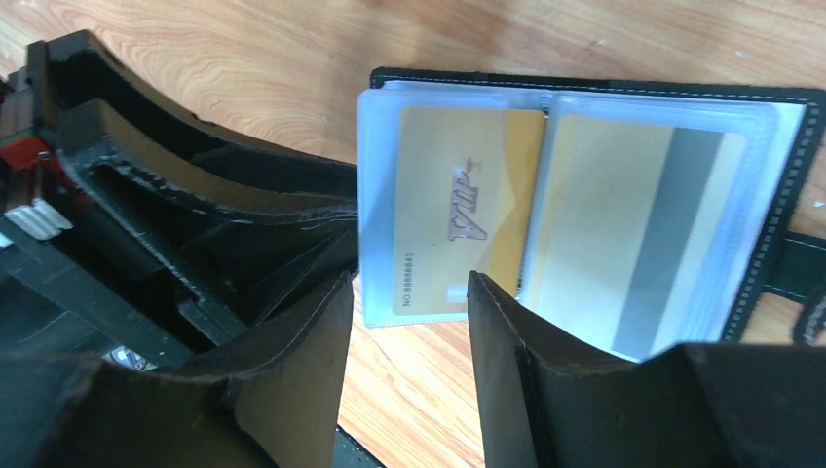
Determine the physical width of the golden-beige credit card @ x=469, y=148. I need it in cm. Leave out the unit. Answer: 5
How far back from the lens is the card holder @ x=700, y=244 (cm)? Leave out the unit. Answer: 13
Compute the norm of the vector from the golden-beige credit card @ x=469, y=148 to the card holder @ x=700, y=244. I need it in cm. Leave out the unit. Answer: 8
